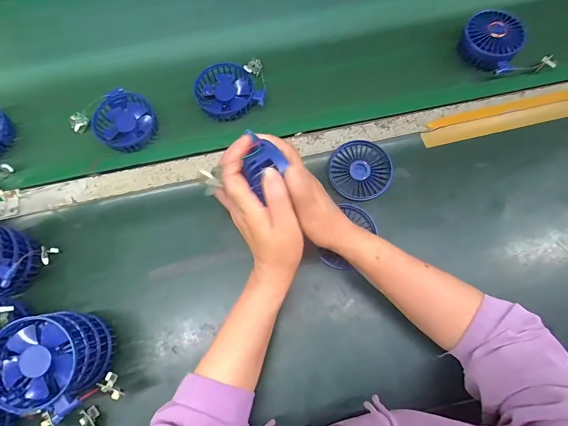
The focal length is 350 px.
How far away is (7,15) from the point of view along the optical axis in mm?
569

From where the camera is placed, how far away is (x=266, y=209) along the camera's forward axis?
0.342 metres

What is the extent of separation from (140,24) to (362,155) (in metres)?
0.473

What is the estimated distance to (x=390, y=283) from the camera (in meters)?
0.389

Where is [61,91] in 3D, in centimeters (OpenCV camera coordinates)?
(-39.1, -21.4, 62.0)

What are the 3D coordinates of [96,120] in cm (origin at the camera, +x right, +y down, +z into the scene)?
(-27.5, -13.6, 51.7)

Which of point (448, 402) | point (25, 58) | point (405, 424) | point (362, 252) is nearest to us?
point (405, 424)

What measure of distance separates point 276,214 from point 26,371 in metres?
0.303

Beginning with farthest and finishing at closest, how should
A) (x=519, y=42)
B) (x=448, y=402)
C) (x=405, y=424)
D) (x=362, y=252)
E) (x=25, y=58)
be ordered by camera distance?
(x=25, y=58), (x=519, y=42), (x=448, y=402), (x=362, y=252), (x=405, y=424)

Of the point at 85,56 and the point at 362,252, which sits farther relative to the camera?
the point at 85,56

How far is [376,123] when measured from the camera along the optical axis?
1.721 feet

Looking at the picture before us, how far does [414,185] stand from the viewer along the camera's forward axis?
520mm

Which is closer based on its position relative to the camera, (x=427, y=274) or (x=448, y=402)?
(x=427, y=274)

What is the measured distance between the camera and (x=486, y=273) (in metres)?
0.515

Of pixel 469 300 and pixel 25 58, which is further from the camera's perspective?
pixel 25 58

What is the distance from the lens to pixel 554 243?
19.12 inches

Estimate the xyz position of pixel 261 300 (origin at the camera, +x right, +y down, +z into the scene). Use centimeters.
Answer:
(-2.3, 9.0, 36.2)

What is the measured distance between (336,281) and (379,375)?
0.417 feet

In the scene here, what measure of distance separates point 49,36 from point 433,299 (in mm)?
725

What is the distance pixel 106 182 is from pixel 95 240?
3.40 inches

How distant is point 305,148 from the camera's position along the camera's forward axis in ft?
1.696

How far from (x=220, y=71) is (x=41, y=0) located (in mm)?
341

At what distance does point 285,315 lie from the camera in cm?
46.9
